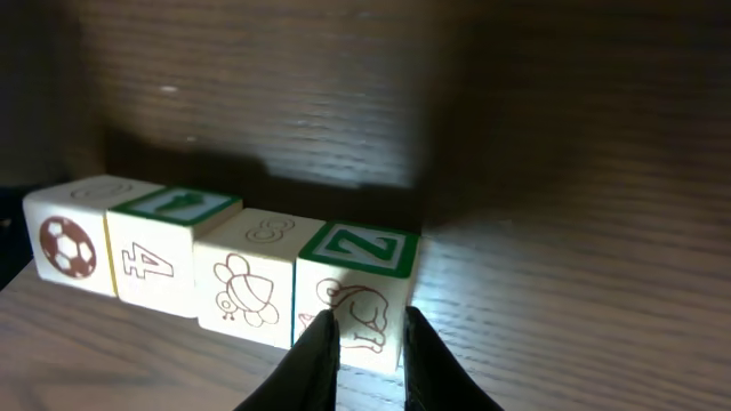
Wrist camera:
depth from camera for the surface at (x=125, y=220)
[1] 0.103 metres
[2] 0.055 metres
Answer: 1
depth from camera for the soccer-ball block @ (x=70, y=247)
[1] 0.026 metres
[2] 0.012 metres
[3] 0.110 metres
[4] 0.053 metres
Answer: 3
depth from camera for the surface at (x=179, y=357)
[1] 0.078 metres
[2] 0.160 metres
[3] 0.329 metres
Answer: 2
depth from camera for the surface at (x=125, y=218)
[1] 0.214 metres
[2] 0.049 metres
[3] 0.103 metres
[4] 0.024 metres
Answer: 3
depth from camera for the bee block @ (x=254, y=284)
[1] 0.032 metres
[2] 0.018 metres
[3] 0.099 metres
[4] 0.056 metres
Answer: 3
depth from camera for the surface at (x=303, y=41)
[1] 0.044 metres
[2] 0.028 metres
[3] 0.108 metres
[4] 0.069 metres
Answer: 3
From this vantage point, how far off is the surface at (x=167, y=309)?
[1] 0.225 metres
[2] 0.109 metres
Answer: 2
